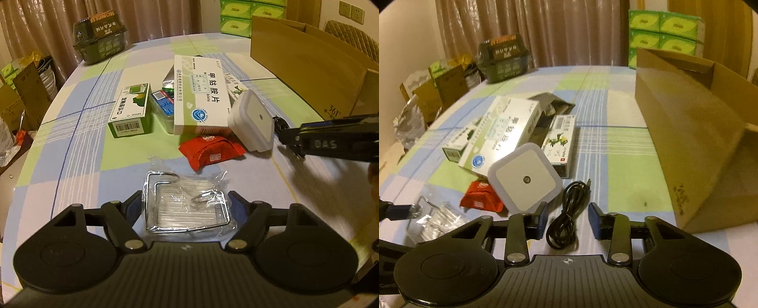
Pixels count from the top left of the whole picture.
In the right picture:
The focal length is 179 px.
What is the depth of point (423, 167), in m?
0.274
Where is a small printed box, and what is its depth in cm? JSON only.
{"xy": [561, 140], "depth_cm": 24.3}
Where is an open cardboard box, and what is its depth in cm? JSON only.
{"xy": [687, 133], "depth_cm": 13.8}
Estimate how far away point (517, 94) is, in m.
0.467
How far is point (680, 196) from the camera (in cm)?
15.6
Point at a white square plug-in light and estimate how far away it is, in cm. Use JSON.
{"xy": [526, 180], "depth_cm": 17.3}
